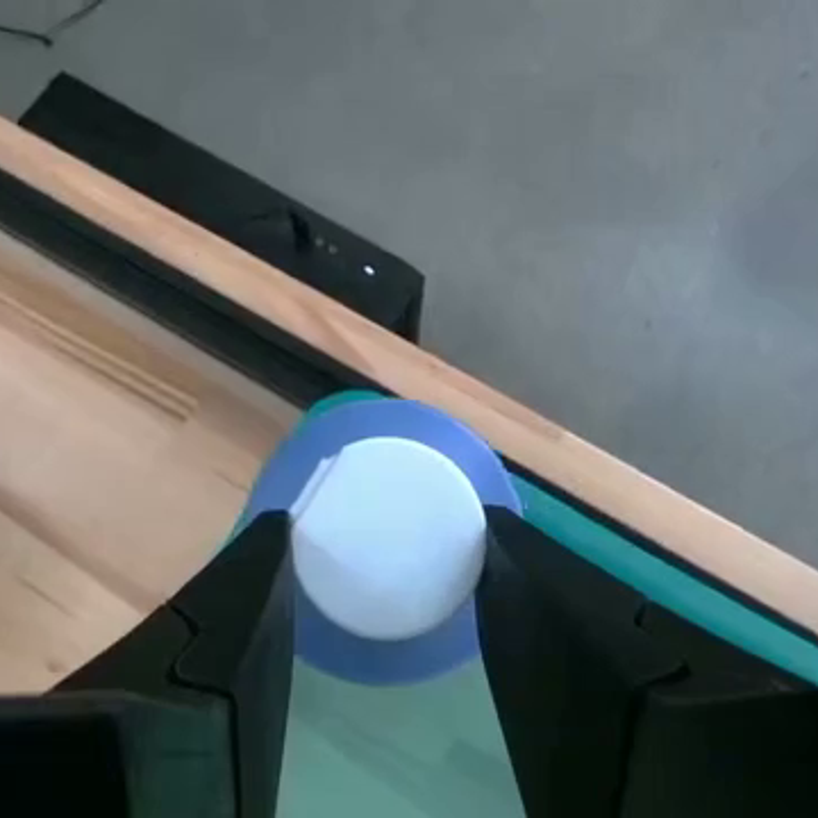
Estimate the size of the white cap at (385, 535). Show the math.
Physical size ~ 2.6 cm
Edges: (318, 468), (458, 608)
Apparent size = sqrt((458 - 318)**2 + (608 - 468)**2) = 198 px
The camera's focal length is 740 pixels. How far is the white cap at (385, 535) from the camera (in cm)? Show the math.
Depth = focal length * physical size / apparent size = 740 * 2.6 / 198 = 9.7 cm
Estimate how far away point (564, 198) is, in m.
1.213
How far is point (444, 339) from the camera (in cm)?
116.9
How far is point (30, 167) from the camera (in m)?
0.311
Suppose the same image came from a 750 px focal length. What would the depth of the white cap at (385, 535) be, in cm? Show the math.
Depth = focal length * physical size / apparent size = 750 * 2.6 / 198 = 9.8 cm
